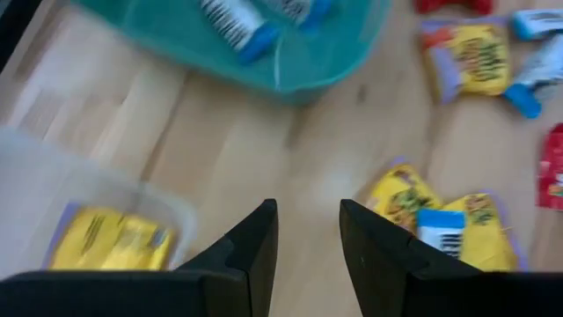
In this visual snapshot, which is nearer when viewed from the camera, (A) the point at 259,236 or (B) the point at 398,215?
(A) the point at 259,236

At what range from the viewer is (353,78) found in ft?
0.794

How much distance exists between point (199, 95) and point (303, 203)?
121mm

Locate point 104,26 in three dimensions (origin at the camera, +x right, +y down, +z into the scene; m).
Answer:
(-0.149, -0.111, 0.233)

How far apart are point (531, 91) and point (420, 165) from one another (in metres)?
0.111

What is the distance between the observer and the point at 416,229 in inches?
8.19

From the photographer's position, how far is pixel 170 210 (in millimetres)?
216

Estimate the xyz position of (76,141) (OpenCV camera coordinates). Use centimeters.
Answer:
(-16.1, -1.5, 21.9)

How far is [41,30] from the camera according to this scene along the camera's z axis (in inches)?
9.01

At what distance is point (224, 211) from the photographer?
0.720 feet

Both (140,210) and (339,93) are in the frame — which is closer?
(140,210)

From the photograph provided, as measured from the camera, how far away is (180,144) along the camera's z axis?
0.224 metres

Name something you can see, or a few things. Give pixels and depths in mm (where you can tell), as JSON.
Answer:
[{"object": "teal bin", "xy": [290, 53], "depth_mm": 237}, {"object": "yellow candy", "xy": [111, 239], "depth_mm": 197}, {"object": "clear bin", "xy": [97, 211]}]

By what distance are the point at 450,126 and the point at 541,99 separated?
0.074 meters

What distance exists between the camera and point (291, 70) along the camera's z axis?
0.235 m

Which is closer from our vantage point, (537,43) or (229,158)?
(229,158)

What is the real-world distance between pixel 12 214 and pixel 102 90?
0.367 feet

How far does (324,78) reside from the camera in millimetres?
235
